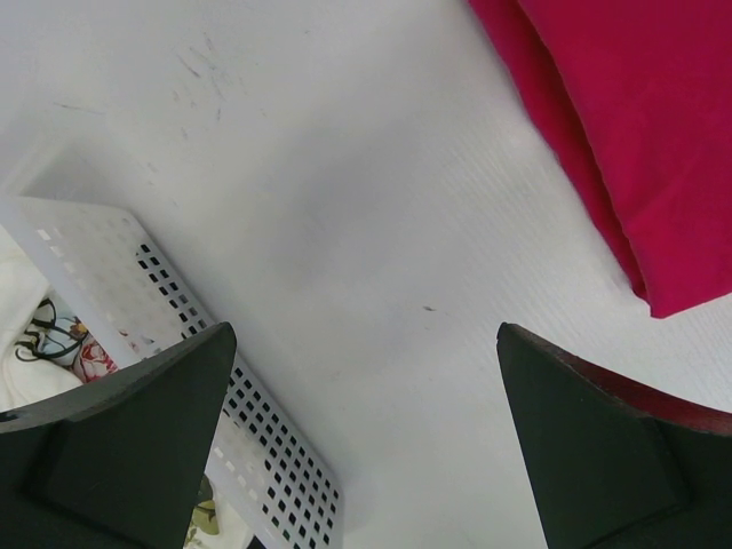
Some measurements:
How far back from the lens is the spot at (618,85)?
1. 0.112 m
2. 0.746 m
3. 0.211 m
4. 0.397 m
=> 3.
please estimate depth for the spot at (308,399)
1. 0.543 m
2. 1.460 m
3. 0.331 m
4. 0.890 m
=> 3.
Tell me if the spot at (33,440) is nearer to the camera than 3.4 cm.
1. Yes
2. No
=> 2.
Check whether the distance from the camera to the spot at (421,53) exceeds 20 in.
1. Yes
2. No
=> 2.
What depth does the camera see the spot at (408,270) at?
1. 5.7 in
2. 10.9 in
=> 2.
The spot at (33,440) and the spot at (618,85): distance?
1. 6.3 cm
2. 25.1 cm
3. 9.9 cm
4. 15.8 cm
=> 2.
